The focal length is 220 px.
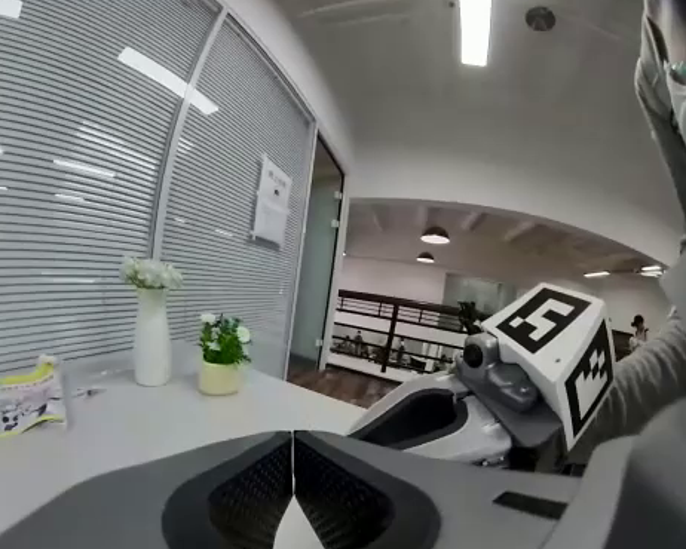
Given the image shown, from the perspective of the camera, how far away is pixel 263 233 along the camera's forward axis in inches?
50.40

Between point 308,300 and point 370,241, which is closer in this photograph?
point 308,300

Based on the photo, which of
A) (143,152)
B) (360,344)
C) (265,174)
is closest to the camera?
(143,152)

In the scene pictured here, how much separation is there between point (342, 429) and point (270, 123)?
1612 mm

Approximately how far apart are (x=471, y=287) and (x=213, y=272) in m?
4.09

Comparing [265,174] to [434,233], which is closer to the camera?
[265,174]

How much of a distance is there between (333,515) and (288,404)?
1.511 feet

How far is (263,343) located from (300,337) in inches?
49.33

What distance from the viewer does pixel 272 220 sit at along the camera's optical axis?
4.459ft

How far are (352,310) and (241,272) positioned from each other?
2.19 meters

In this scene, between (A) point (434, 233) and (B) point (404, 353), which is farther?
(A) point (434, 233)

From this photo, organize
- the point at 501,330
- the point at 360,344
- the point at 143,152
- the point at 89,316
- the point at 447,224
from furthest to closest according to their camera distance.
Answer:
1. the point at 447,224
2. the point at 360,344
3. the point at 143,152
4. the point at 89,316
5. the point at 501,330

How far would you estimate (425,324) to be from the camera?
2.99m

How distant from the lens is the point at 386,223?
4.39m

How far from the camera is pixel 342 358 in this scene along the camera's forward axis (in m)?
2.91

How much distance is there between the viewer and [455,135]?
8.565 feet

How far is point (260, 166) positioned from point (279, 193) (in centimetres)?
22.5

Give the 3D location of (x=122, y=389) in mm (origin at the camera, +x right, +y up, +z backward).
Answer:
(-491, -245, -304)

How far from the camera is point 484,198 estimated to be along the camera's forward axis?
8.081 ft

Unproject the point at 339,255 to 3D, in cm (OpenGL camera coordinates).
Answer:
(-4.1, 22.2, -270.3)

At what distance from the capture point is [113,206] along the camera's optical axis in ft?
1.60

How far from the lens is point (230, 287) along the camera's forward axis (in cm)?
106.0

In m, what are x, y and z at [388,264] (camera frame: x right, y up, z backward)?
(0.854, 0.188, -4.324)
